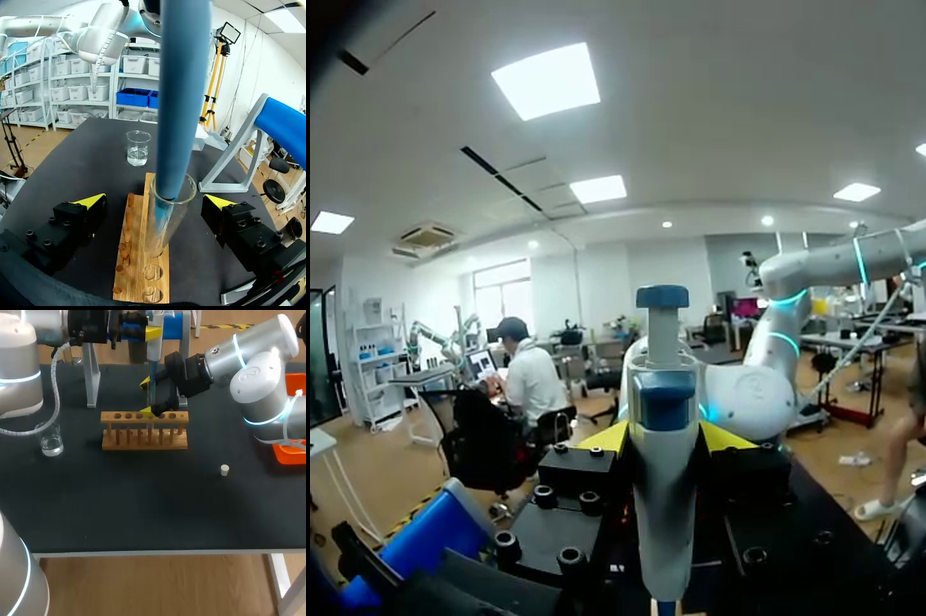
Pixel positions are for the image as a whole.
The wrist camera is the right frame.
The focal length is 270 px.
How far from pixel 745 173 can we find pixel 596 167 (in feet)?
5.63

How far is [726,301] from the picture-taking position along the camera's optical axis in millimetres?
4924

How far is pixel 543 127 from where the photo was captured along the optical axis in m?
1.75

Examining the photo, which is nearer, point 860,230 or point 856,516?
point 856,516

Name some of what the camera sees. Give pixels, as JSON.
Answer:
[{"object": "pipette", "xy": [664, 515]}]

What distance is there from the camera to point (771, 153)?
214.1cm

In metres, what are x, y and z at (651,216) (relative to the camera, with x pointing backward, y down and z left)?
(-3.904, -1.377, -0.458)

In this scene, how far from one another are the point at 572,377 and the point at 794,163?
392.4 cm

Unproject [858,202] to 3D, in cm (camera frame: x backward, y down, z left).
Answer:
(-304.6, -194.6, -400.4)

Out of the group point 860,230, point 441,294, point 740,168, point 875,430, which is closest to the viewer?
point 875,430

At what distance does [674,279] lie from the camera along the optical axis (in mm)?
5021

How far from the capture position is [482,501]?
139.1cm

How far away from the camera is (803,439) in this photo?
1594mm

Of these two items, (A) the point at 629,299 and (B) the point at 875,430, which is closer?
(B) the point at 875,430

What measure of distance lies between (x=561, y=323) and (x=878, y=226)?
21.965ft

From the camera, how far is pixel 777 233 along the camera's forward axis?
4.96m

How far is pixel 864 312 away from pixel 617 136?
15.409 feet

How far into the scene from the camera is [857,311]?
11.303 ft
